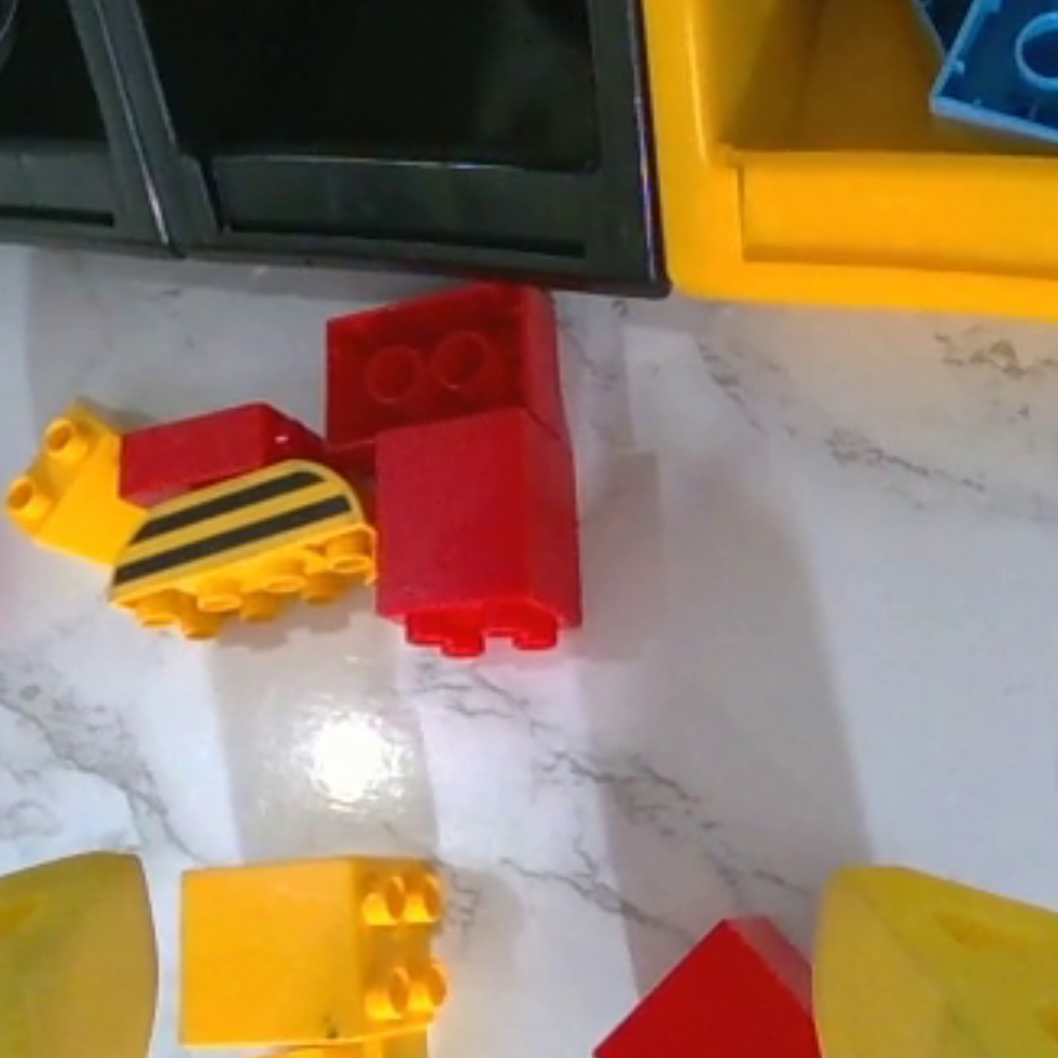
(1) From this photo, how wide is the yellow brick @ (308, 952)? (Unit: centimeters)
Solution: 3 cm
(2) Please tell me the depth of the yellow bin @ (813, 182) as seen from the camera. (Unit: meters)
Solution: 0.22 m
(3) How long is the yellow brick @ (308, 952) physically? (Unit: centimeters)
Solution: 5 cm
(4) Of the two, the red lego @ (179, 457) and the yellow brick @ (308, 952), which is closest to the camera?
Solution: the yellow brick
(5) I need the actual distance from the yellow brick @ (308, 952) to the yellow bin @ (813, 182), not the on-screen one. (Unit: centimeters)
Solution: 16 cm
